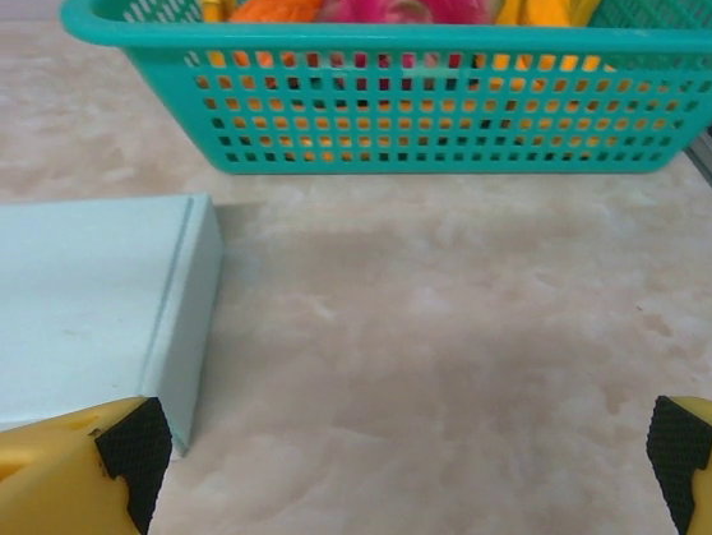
(1) How far does the teal basket near column 605, row 97 sit from the gripper fingertips? Measure in centimetres. Tell me briefly.
Solution: Something like 21.2 centimeters.
